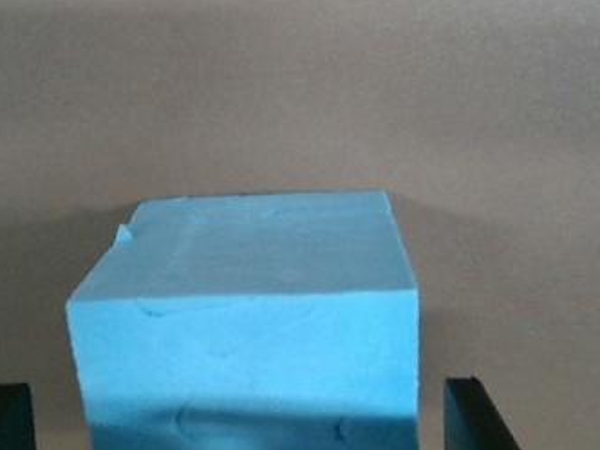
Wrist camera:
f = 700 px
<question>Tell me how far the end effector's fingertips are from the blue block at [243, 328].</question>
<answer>Around 6 centimetres</answer>
